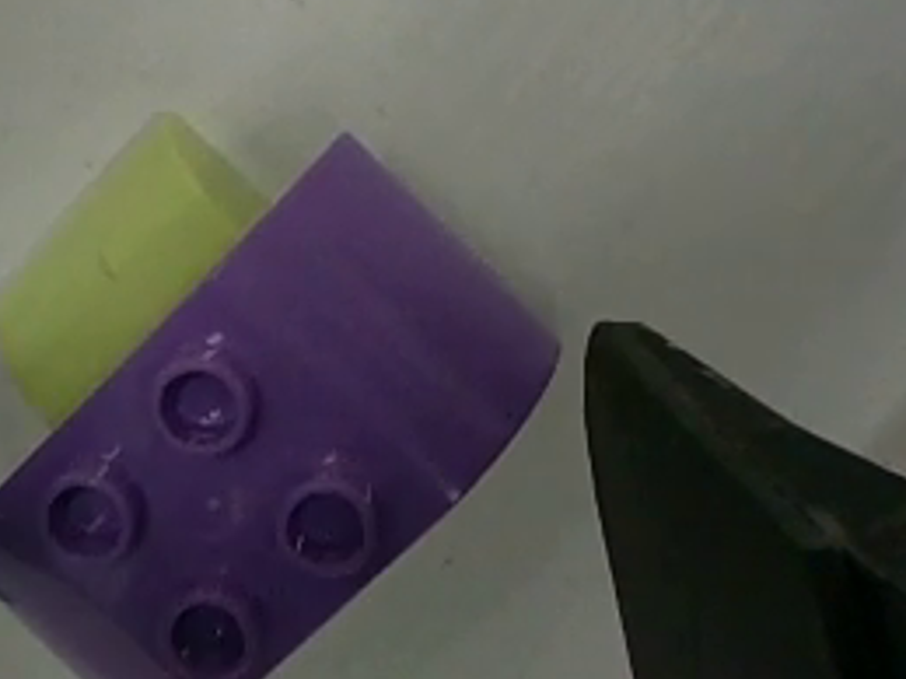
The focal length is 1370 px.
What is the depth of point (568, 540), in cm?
16.6
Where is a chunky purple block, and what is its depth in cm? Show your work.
Pixel: (344, 376)
Endpoints: (68, 659), (465, 250)
Size in pixels = √((465 − 68)² + (659 − 250)²) = 570 px
Physical size ≈ 5.6 cm
Distance = focal length × physical size ÷ size in pixels = 1370 × 5.6 ÷ 570 = 13.5 cm
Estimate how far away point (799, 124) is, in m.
0.15
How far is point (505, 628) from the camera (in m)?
0.17
